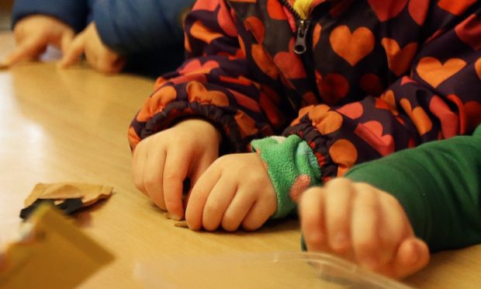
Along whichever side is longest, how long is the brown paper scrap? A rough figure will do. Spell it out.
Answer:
Six centimetres.
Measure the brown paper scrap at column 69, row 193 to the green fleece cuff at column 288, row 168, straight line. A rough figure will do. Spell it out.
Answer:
Sixteen centimetres.
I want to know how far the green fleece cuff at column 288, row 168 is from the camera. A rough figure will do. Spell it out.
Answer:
Sixty-seven centimetres.
